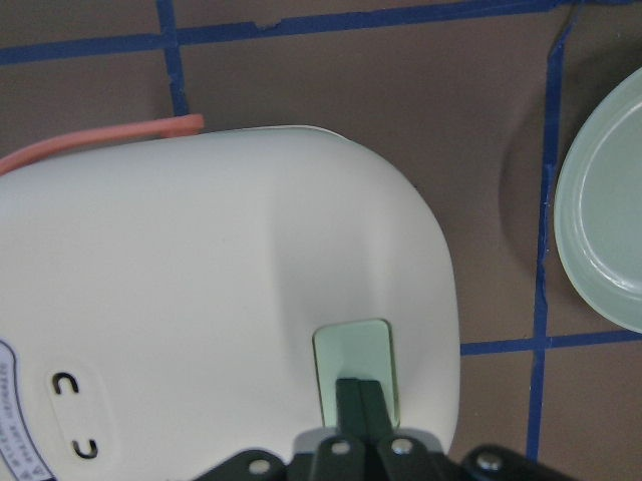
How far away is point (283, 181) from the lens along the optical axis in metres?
0.143

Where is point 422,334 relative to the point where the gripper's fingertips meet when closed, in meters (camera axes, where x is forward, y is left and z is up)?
(-0.005, -0.021, 0.026)

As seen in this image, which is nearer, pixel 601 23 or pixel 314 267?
pixel 314 267

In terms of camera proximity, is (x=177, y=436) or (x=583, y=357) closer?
(x=177, y=436)

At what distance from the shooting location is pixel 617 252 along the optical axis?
32.5 centimetres

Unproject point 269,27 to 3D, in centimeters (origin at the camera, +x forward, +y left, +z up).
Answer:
(29.3, 3.4, 13.4)

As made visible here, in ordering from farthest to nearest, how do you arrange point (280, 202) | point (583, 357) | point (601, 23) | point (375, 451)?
point (583, 357) → point (601, 23) → point (280, 202) → point (375, 451)

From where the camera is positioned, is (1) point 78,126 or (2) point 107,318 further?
(1) point 78,126

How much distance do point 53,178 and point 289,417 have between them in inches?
4.30

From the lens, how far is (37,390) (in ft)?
0.516

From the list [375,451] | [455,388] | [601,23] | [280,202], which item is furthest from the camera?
[601,23]

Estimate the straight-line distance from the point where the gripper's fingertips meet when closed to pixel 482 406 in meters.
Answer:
0.251

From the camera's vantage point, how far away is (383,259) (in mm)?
148

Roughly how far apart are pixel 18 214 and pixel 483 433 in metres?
0.363

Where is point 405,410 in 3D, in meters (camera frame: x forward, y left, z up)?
(0.158, -0.028, -0.058)

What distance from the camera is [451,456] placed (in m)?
0.383

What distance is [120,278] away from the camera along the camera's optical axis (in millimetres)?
147

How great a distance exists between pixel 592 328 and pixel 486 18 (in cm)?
23.8

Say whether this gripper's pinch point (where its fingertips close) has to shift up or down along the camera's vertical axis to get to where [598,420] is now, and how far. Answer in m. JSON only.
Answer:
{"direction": "down", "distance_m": 0.089}

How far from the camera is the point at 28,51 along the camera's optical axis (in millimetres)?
295

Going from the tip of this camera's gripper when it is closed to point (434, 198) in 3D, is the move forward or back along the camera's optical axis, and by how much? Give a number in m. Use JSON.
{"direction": "forward", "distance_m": 0.164}

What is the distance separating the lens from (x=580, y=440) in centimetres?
38.2

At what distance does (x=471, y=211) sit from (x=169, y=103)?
0.218 meters

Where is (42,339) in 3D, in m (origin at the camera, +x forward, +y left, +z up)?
(0.152, 0.092, -0.032)

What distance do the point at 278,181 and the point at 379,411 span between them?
0.074m

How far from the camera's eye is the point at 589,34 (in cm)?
29.6

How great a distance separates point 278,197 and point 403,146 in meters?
0.191
